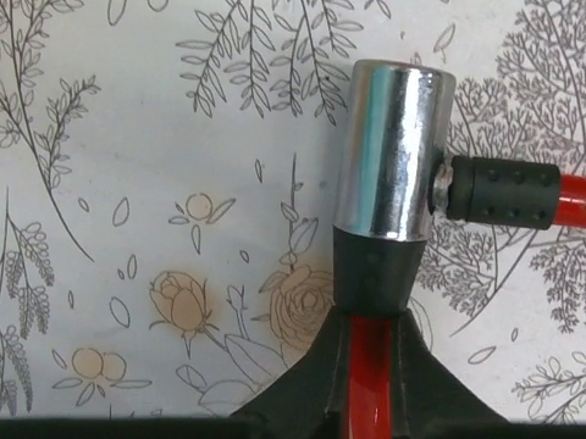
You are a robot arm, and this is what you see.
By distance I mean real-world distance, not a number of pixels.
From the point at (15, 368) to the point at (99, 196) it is 65 mm.
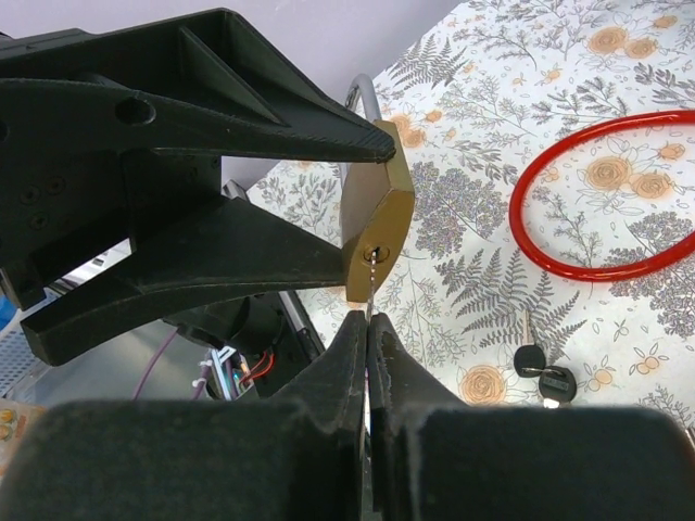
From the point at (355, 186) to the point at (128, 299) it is 92 mm.
